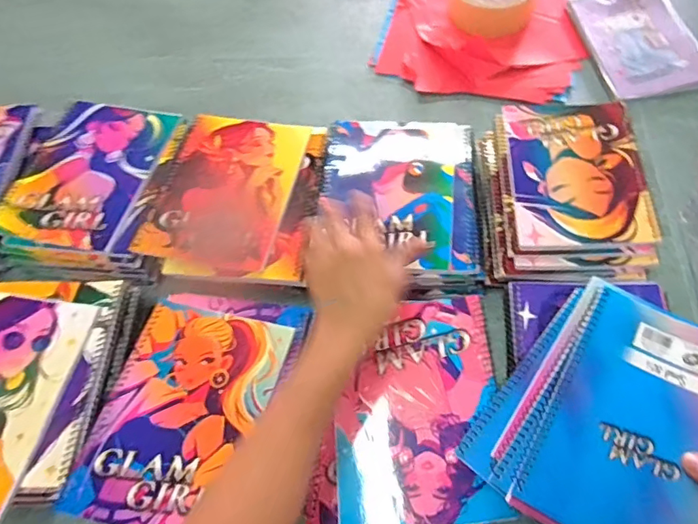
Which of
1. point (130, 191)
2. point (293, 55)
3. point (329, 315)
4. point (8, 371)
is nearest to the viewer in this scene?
point (329, 315)

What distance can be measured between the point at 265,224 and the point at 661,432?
433 millimetres

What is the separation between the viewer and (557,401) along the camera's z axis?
401 mm

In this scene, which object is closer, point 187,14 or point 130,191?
point 130,191

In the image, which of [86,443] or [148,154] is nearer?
[86,443]

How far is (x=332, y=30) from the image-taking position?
81.9 centimetres

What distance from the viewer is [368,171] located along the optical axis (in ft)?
1.956

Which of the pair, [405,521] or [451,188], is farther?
[451,188]

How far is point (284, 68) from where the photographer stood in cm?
79.0

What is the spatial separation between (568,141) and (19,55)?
0.876 meters

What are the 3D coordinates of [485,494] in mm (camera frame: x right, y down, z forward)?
(117, 197, 423)

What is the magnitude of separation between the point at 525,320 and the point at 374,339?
14.6 cm

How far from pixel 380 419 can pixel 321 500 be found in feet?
0.269

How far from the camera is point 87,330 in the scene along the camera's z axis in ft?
1.843

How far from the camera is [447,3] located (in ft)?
2.683

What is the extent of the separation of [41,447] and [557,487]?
0.459 metres

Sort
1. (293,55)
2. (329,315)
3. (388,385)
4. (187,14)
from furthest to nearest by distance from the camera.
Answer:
1. (187,14)
2. (293,55)
3. (388,385)
4. (329,315)

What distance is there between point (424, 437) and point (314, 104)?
0.492 meters

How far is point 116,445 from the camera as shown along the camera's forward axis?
500mm

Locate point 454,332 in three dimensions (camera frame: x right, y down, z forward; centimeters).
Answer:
(10.3, 6.8, 48.4)

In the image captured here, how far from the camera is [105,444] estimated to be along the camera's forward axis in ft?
1.646

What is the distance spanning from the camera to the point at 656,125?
2.127 feet

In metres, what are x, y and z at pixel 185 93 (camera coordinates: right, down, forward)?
(-0.229, -0.244, 0.787)
